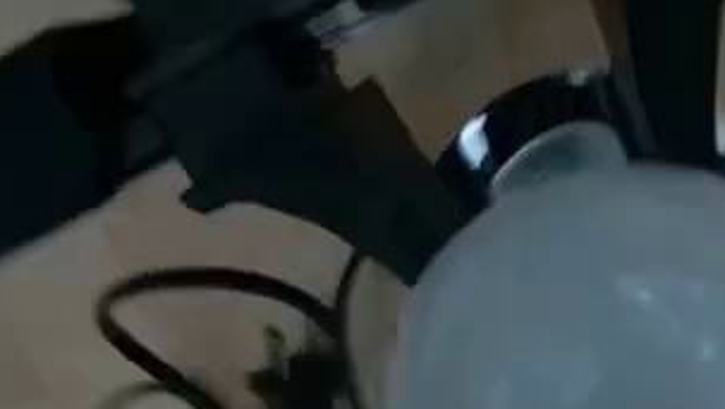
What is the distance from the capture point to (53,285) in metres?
0.251

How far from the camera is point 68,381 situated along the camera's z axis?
0.254m

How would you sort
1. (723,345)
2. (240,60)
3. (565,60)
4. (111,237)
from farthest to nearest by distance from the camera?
(111,237), (565,60), (240,60), (723,345)

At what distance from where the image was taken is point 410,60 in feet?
0.707

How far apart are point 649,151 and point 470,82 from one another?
0.084m

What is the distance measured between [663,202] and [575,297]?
0.015 meters

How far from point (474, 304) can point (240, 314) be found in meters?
0.159

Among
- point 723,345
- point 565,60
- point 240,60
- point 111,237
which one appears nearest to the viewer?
point 723,345

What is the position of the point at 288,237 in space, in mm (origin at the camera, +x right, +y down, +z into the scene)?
(-20, 10, 230)

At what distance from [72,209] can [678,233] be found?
0.319ft

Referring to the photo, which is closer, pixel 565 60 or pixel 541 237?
pixel 541 237

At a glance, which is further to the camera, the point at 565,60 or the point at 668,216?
the point at 565,60

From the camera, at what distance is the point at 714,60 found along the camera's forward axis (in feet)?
0.407

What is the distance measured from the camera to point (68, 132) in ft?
0.434

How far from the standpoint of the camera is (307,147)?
0.444 ft

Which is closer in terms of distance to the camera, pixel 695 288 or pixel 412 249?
pixel 695 288

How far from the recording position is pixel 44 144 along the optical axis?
13.3 cm

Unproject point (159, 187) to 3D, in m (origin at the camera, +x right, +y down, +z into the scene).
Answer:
(-0.056, -0.004, 0.238)

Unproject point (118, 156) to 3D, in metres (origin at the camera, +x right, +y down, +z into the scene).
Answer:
(-0.039, -0.007, 0.139)

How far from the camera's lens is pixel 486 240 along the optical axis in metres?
0.089

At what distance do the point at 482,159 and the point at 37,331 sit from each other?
0.148 meters

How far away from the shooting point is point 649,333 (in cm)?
7.6

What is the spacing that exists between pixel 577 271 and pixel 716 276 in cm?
1.5
